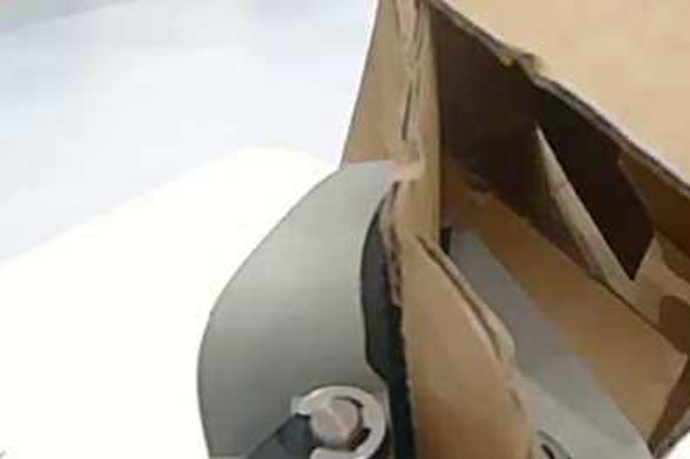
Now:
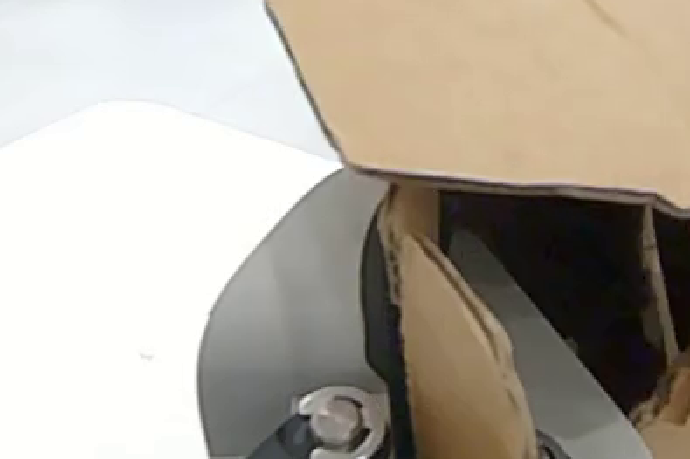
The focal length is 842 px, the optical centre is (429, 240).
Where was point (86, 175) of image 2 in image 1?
[228, 217]
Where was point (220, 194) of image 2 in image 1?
hidden
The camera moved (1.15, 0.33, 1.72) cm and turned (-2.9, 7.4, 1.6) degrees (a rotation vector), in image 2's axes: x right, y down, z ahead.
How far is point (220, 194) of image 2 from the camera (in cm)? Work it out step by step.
In image 1: hidden, so can't triangulate
Depth ≈ 64.9 cm
